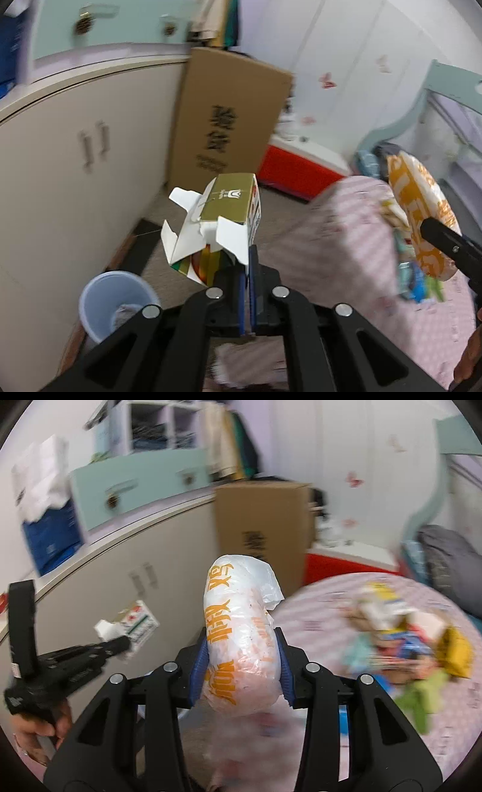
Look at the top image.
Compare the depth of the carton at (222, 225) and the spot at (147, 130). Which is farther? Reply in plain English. The spot at (147, 130) is farther.
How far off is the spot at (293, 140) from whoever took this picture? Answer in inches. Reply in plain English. I'd say 53.2 inches.
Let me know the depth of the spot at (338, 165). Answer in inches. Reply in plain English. Estimated at 51.0 inches.
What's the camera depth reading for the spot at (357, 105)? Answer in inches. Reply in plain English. Its depth is about 49.2 inches.
